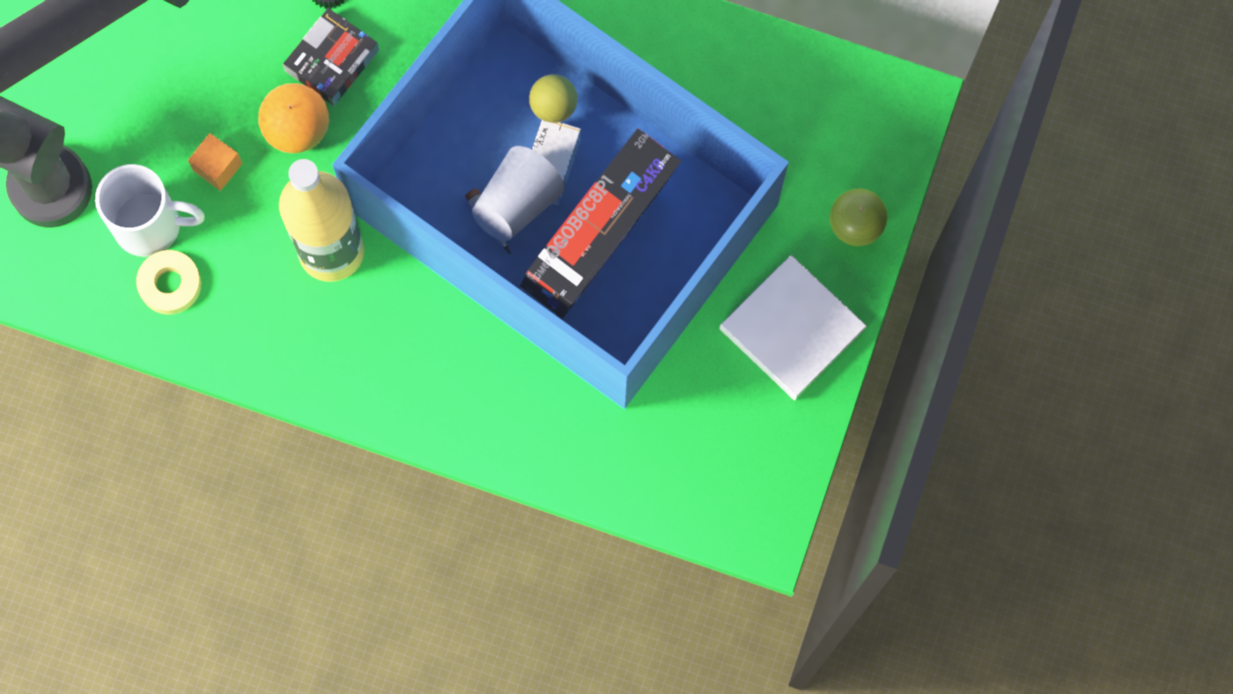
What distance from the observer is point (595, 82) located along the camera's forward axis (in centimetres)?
303.8

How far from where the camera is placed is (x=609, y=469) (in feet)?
9.674

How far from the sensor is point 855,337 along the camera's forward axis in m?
2.972

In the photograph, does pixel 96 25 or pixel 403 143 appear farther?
pixel 403 143

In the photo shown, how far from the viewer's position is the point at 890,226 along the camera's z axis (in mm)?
3017

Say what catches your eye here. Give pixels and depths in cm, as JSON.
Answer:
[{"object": "cube", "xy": [215, 161], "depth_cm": 298.5}]

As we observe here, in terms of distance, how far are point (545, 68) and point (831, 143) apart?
0.346 m

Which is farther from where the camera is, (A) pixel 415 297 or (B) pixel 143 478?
(B) pixel 143 478

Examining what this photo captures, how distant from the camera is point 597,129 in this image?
303.7 centimetres

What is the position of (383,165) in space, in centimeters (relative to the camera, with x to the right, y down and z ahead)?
(-26.9, -21.0, 300.3)

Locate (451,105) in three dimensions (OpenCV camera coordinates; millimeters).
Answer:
(-193, -282, 3043)

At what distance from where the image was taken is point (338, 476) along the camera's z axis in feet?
12.149

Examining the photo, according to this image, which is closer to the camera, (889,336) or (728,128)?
(728,128)

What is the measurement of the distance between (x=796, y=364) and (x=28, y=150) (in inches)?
34.70

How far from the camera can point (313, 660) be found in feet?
11.952

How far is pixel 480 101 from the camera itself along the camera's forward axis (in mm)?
3044

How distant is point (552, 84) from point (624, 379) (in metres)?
0.369

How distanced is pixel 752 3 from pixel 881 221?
0.546 metres
